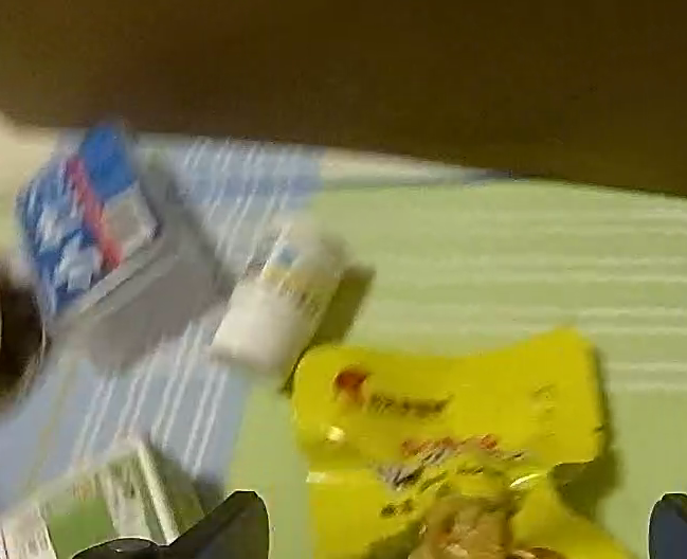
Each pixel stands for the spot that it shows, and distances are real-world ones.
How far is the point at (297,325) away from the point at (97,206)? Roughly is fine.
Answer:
It comes to 9 centimetres.
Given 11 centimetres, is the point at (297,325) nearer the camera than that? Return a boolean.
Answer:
False
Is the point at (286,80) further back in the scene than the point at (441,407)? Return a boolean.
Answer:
True
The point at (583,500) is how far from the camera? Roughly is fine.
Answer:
I'd estimate 19 centimetres.
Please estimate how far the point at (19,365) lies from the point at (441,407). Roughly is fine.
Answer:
Roughly 17 centimetres in a straight line.
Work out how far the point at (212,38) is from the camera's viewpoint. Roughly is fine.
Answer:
25 centimetres from the camera.
